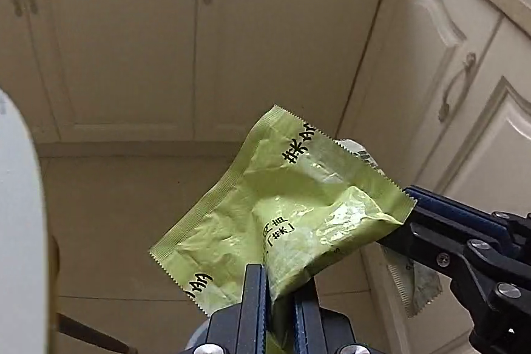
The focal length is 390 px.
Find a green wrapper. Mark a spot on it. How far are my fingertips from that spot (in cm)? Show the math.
Where the fingertips would meet: at (272, 288), depth ≈ 13.1 cm
Green wrapper: at (297, 202), depth ≈ 12.9 cm
Ahead = object depth - fingertip depth = 12.9 - 13.1 = -0.2 cm
Right of the fingertips ≈ 0.8 cm
Down from the fingertips ≈ -3.0 cm
Straight-line distance = √(ahead² + right² + down²) = √((-0.2)² + 0.8² + (-3.0)²) = 3.1 cm
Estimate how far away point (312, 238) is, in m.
0.113
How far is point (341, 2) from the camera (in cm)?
79.0
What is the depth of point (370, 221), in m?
0.109
